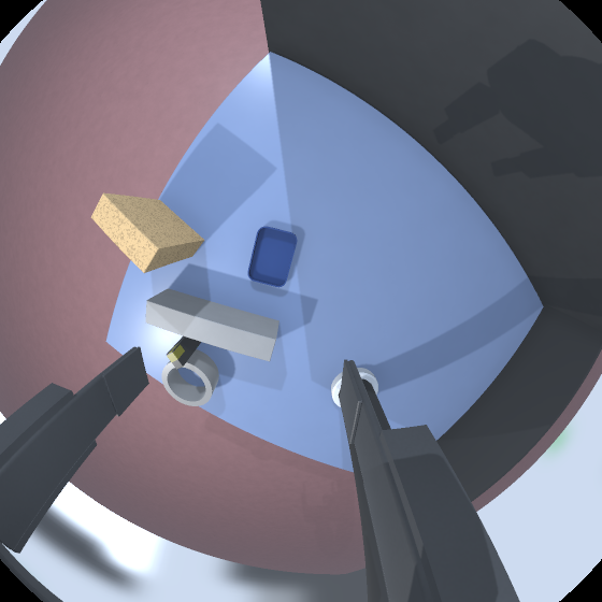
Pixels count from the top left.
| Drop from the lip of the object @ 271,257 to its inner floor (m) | 0.012 meters |
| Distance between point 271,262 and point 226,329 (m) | 0.123 meters |
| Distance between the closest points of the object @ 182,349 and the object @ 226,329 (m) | 0.024 meters |
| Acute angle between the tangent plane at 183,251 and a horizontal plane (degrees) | 90 deg |
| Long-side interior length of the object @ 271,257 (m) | 0.081 meters |
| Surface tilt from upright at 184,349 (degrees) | 0 deg |
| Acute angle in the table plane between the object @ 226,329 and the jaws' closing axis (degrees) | 15 deg |
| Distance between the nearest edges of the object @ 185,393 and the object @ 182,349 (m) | 0.007 meters |
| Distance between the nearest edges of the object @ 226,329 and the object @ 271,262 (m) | 0.056 meters |
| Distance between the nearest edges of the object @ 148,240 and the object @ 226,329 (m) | 0.065 meters |
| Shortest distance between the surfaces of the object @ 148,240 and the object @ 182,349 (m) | 0.128 meters |
